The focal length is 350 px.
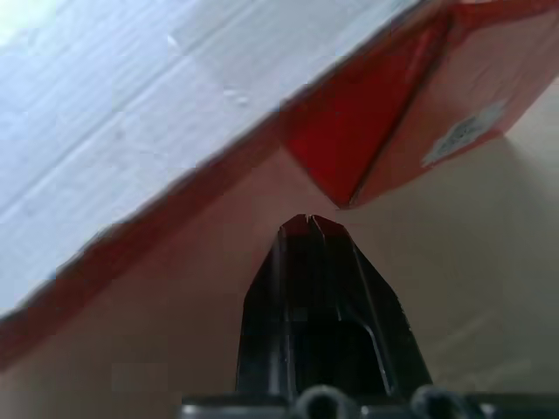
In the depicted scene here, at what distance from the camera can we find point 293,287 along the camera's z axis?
0.212 ft

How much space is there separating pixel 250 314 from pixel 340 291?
0.017 meters

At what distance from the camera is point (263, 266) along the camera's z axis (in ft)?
0.242

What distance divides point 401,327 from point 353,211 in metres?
0.057

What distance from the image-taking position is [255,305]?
0.214 feet

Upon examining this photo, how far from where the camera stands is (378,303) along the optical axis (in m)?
0.063

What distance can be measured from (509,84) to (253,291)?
85 mm

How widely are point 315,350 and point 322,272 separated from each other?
0.050 feet

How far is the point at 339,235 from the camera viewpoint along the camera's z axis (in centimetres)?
7.8

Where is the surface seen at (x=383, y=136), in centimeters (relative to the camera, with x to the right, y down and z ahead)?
(2.5, -1.7, 8.1)

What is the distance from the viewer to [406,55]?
6.1 cm

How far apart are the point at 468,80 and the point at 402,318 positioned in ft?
0.176

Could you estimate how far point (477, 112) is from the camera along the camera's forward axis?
0.094 m

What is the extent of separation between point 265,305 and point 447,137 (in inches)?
2.85

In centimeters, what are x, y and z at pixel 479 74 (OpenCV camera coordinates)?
(4.5, -3.0, 7.6)

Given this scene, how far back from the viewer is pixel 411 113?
0.249 feet

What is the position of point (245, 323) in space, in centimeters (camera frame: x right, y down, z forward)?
(-0.6, 2.1, 6.3)

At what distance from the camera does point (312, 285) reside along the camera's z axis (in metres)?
0.065
